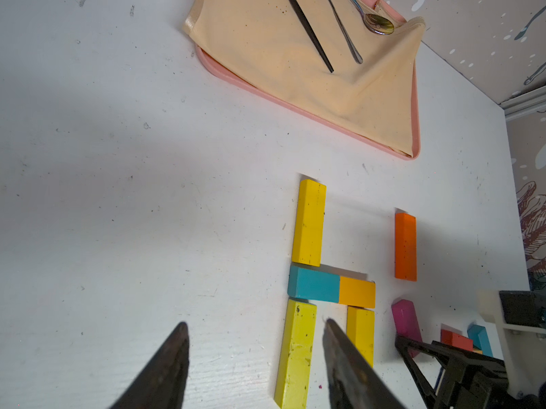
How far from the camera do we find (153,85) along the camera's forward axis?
208mm

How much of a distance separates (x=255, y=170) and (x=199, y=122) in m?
0.074

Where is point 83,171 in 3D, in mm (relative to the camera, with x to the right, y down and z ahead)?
(-152, -25, 171)

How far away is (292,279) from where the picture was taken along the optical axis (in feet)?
0.817

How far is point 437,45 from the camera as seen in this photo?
1.817 feet

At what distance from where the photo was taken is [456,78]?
56.1cm

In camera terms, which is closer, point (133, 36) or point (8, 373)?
point (8, 373)

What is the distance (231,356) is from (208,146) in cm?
18.9

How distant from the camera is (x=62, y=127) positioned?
16.7cm

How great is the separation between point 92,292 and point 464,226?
1.919 ft

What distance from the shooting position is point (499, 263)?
0.520m

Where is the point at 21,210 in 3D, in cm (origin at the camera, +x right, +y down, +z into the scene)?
(-18.0, 0.4, 14.9)

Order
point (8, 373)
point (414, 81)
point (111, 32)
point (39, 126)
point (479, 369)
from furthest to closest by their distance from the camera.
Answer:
1. point (414, 81)
2. point (479, 369)
3. point (111, 32)
4. point (39, 126)
5. point (8, 373)

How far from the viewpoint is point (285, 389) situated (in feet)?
0.723

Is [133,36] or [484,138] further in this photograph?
[484,138]

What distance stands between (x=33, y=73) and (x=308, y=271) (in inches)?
11.46

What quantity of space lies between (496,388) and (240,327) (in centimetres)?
23.6

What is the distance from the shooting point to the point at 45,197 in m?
0.157

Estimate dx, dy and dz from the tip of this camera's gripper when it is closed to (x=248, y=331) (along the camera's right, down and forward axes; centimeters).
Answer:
(-1.6, 6.6, 12.7)

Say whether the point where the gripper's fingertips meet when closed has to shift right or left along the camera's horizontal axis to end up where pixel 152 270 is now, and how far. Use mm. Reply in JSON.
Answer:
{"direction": "left", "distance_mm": 94}

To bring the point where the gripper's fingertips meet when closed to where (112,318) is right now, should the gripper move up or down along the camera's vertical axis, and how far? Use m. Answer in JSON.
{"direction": "down", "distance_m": 0.034}

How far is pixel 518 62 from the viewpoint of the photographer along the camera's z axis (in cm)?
60.8

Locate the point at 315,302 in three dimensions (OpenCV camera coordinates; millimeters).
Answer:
(47, 104, 268)

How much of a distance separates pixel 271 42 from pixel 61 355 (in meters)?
0.348

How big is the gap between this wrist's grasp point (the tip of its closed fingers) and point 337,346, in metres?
0.033

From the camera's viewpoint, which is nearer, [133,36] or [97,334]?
[97,334]

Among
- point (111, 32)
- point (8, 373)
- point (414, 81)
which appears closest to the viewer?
point (8, 373)
